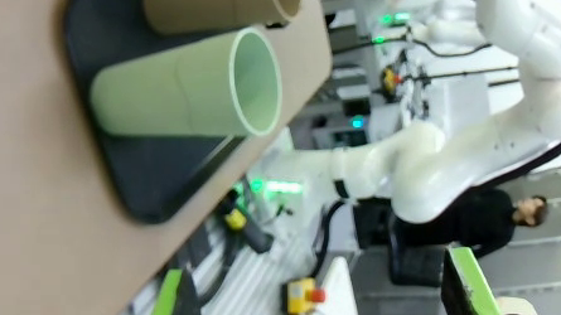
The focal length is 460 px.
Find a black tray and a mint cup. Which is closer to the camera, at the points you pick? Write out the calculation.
Black tray: pixel (158, 171), depth ≈ 48.2 cm
Mint cup: pixel (211, 87), depth ≈ 33.2 cm
Depths: 33.2 < 48.2
Closer to the camera: mint cup
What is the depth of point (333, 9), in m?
2.688
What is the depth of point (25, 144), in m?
0.333
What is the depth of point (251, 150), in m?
0.674
